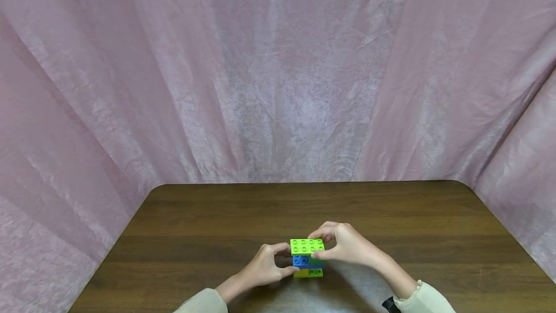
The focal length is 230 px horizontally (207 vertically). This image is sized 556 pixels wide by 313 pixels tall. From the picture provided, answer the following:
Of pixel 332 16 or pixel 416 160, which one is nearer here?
pixel 332 16

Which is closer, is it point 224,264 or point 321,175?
point 224,264

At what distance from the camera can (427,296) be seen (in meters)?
0.32

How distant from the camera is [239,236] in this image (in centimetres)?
61.3

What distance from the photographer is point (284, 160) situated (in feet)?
2.28

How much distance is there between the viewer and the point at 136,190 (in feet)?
2.34

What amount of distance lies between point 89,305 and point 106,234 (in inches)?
6.71

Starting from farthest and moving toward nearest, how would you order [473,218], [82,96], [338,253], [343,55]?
[473,218]
[82,96]
[343,55]
[338,253]

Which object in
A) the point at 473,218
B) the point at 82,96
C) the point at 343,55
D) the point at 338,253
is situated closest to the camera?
the point at 338,253

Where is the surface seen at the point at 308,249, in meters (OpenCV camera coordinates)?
(0.057, 0.193, 0.437)

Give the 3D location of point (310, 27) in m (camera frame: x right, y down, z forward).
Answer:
(0.062, -0.270, 0.438)

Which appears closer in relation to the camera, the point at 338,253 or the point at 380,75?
the point at 338,253

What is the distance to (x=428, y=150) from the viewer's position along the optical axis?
626mm

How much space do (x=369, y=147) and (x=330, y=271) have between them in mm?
366

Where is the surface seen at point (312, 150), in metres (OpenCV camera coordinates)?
(0.098, -0.019, 0.660)

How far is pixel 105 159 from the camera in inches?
23.86

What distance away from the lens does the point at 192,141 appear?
66.3 centimetres

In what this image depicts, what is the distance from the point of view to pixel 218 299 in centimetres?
38.4

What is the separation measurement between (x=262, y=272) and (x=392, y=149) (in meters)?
0.49

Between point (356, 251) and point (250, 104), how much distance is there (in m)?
0.41

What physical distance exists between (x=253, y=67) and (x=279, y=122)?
0.518 ft

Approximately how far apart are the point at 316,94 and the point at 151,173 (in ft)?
1.88

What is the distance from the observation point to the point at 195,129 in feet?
2.09
